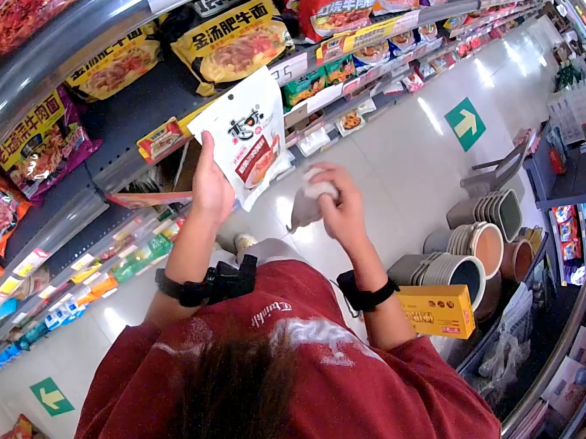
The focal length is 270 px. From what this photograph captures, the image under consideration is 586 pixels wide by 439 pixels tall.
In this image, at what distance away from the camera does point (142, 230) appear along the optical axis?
760 mm

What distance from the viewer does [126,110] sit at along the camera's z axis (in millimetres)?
309

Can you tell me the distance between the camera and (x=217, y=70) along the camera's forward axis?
0.998 feet

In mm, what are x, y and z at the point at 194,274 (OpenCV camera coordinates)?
(-118, 69, 308)

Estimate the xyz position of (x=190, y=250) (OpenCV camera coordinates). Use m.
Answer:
(-0.118, 0.037, 0.294)

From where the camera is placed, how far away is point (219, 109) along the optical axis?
0.946 feet

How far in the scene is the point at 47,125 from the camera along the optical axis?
0.757ft

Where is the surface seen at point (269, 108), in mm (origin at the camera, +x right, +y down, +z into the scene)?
(-28, -144, 328)

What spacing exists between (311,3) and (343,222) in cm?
32.2

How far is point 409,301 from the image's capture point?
3.252 feet

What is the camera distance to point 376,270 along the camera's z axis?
374 millimetres

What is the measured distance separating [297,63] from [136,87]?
0.837 feet

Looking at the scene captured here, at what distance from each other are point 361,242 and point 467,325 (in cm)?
76.2

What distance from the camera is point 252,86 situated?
29.9 cm

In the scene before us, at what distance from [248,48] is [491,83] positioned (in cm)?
242.3

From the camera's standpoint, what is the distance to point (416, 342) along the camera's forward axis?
332 mm

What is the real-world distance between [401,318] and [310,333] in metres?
0.190
